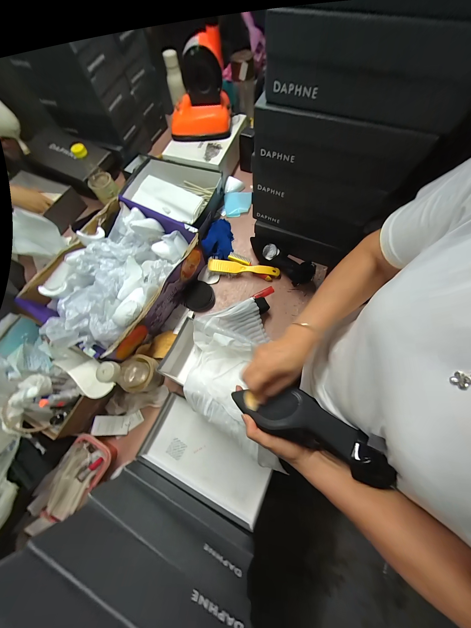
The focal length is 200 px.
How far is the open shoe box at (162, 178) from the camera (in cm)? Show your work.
Edges: (133, 173), (221, 207)
True span across the line of sight ≈ 35.0 cm
Apparent span = √((221 - 133)² + (207 - 173)²) = 94 px
Distance from the camera = focal length × true span / apparent span = 200 × 35.0 / 94 = 74.5 cm
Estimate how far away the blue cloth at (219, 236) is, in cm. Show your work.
Edges: (219, 218), (219, 259)
True span across the line of sight ≈ 14.0 cm
Apparent span = 259 - 218 = 41 px
Distance from the camera = focal length × true span / apparent span = 200 × 14.0 / 41 = 68.3 cm
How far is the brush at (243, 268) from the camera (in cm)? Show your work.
Edges: (207, 264), (280, 273)
True span across the line of sight ≈ 23.2 cm
Apparent span = √((280 - 207)² + (273 - 264)²) = 74 px
Distance from the camera = focal length × true span / apparent span = 200 × 23.2 / 74 = 62.7 cm
